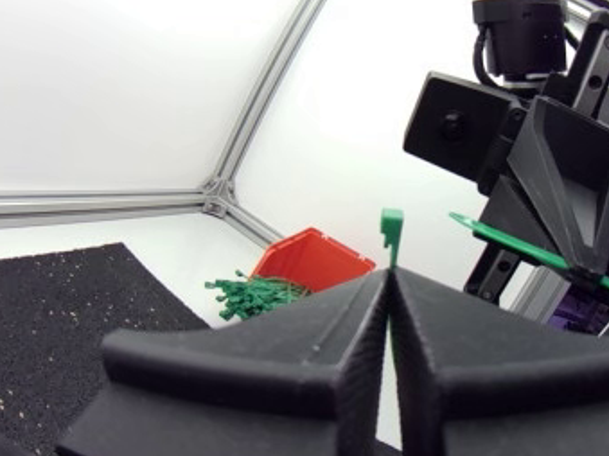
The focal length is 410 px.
sensor-to-pixel <545, 250> distance: 4.2 inches.
depth to pixel <471, 87>: 7.1 inches.
camera range to pixel <273, 228>: 37.1 inches.
